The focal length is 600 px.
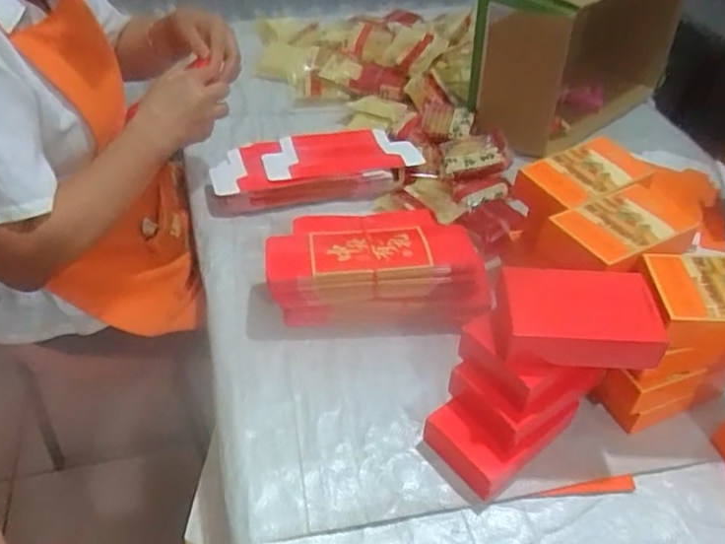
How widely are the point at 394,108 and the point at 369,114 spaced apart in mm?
52

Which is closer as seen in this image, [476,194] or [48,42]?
[48,42]

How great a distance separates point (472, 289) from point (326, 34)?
2.831 feet

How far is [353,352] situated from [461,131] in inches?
20.41

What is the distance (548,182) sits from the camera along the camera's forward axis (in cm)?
78.6

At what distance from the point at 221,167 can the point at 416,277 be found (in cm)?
44.8

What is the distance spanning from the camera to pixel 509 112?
116.9cm

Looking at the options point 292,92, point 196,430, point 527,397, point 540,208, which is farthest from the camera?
point 292,92

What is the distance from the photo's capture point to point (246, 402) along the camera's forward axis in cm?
73.2

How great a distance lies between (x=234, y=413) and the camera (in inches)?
28.48

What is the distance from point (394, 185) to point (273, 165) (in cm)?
21.2

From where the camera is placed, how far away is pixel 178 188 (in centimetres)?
104.5

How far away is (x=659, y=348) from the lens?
60.2 centimetres

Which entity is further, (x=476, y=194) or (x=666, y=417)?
(x=476, y=194)

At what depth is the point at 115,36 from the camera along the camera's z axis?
1.040m

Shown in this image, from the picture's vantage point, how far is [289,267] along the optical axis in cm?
81.4

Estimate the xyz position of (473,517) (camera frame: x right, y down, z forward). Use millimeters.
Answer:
(120, 265, 646)

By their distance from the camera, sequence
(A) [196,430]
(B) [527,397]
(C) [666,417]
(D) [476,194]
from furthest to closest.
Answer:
(A) [196,430] > (D) [476,194] > (C) [666,417] > (B) [527,397]

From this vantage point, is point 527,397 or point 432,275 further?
point 432,275

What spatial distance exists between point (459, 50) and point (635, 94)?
399 mm

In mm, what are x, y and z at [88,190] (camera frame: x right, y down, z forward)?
(-331, -98, 733)

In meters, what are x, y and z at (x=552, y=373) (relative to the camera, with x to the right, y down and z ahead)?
(0.198, 0.105, 0.622)

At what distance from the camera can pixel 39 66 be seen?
769mm
